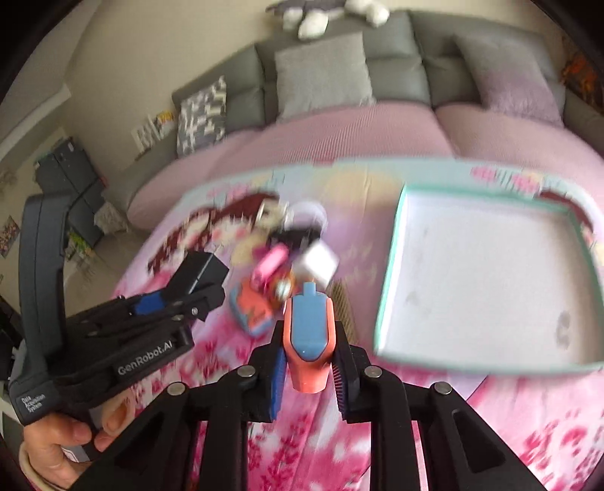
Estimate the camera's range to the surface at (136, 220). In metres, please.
About 1.054 metres from the camera.
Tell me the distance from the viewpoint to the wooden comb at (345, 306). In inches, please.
That's 10.0 inches.
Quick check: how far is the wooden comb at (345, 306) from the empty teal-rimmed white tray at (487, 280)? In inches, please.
About 6.7 inches.
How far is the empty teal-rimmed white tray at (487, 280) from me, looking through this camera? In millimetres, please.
The depth is 203 millimetres.
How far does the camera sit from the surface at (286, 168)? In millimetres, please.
About 510 millimetres from the camera.
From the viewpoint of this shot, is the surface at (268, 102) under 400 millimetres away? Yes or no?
no
